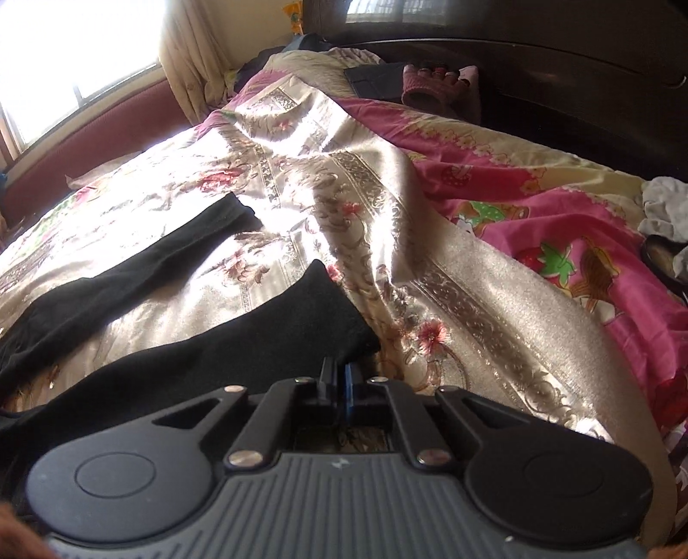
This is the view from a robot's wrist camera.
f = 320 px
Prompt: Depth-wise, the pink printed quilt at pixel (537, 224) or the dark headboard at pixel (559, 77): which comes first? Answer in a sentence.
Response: Weighing the pink printed quilt at pixel (537, 224) against the dark headboard at pixel (559, 77) for camera distance, the nearer is the pink printed quilt.

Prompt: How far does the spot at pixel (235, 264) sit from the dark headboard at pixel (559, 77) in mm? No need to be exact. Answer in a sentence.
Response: The direct distance between the dark headboard at pixel (559, 77) and the spot at pixel (235, 264) works out to 543 mm.

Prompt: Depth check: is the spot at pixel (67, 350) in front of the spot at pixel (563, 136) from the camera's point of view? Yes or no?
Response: yes

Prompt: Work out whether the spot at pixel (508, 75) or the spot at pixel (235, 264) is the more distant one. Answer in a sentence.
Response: Of the spot at pixel (508, 75) and the spot at pixel (235, 264), the more distant from the viewpoint is the spot at pixel (508, 75).

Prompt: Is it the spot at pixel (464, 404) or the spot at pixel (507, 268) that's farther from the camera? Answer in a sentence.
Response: For the spot at pixel (464, 404) versus the spot at pixel (507, 268), the deeper object is the spot at pixel (507, 268).

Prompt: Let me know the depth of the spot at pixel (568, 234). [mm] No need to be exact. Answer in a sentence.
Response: In camera coordinates, the spot at pixel (568, 234) has a depth of 200 mm.

